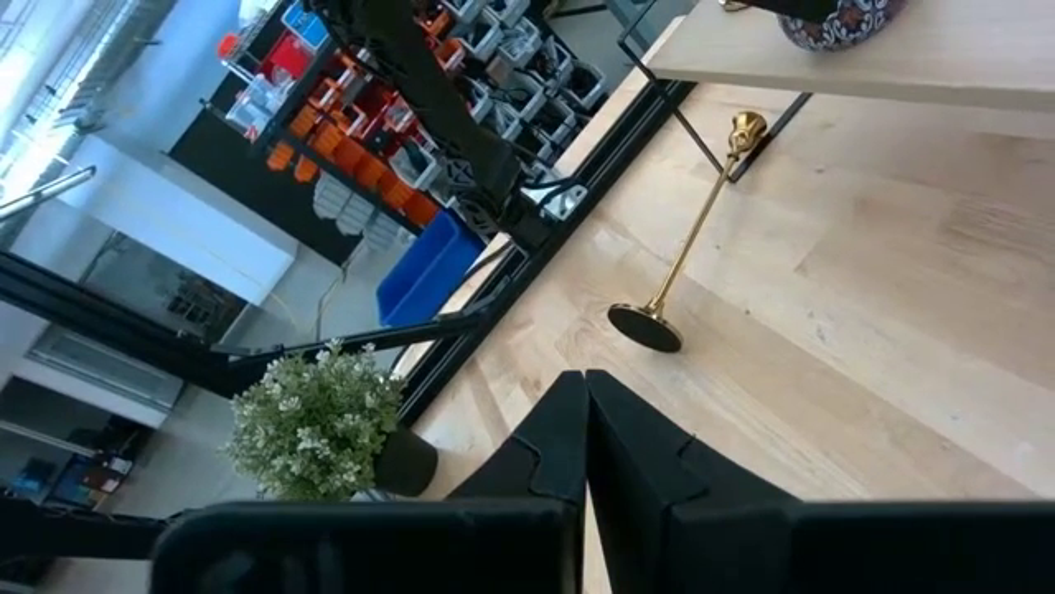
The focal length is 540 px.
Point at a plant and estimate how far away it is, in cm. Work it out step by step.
Position in the image: (317, 411)
Edges: (232, 403), (386, 435)
Size in pixels = sqrt((386 - 232)^2 + (435 - 403)^2) = 157 px
True size: about 17.0 cm
Depth = focal length * true size / size in pixels = 540 * 17.0 / 157 = 58.5 cm
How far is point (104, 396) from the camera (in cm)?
488.9
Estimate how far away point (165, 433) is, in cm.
513.3
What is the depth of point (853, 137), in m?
0.441
